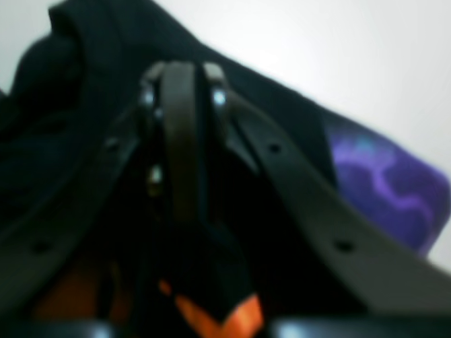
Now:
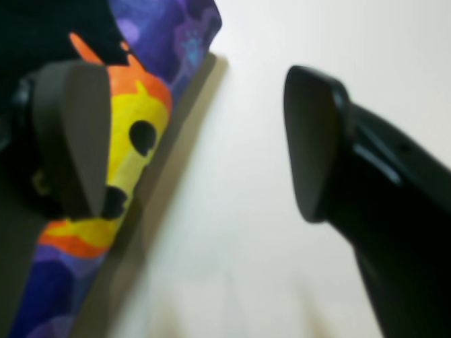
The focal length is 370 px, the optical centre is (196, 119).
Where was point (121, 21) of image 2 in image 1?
hidden
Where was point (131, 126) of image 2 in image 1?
out of view
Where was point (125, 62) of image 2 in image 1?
hidden
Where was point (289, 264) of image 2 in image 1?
out of view
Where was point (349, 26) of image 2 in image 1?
out of view
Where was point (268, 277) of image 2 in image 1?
out of view
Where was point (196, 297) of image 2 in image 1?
out of view
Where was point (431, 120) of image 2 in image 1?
out of view
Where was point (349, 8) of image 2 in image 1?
out of view
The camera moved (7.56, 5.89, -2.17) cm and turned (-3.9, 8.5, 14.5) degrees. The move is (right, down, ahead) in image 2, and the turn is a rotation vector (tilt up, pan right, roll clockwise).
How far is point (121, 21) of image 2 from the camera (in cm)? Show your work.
Same point in image 1: hidden, so can't triangulate
Depth ≈ 15.8 cm
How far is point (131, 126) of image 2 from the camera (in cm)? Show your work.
Same point in image 1: out of view, so can't triangulate
Depth ≈ 15.2 cm
